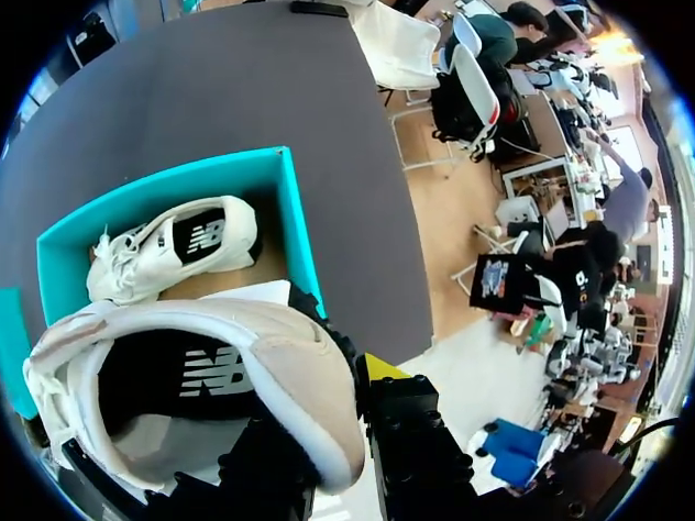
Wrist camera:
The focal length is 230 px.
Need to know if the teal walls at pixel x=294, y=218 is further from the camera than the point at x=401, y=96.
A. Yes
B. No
B.
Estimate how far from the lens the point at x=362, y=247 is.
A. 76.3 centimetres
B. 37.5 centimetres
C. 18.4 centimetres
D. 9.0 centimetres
B.
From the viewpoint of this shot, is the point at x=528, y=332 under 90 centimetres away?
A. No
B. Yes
A.
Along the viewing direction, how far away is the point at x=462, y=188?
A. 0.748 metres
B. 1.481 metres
B.
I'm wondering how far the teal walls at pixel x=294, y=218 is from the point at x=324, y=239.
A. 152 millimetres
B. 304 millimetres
A.
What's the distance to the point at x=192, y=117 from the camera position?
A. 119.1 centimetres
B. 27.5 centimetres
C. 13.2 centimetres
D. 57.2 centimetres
B.
